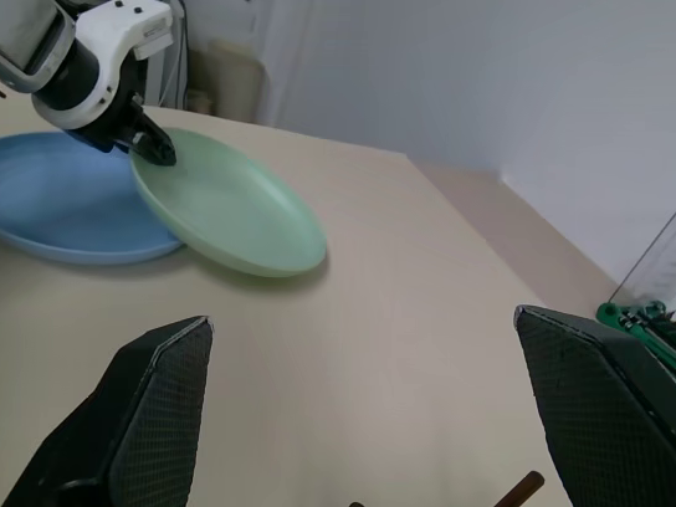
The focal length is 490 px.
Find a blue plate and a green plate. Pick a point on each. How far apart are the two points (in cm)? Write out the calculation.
Blue plate: at (60, 199), depth ~ 40.9 cm
Green plate: at (220, 201), depth ~ 48.2 cm
Offset across the image ~ 12.1 cm
Depth offset = 48.2 - 40.9 = 7.3 cm
Straight-line distance = sqrt(offset across the image**2 + depth offset**2) = sqrt(12.1**2 + 7.3**2) = 14.1 cm
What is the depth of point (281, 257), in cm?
44.6
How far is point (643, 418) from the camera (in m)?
0.064
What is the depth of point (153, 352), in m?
0.076
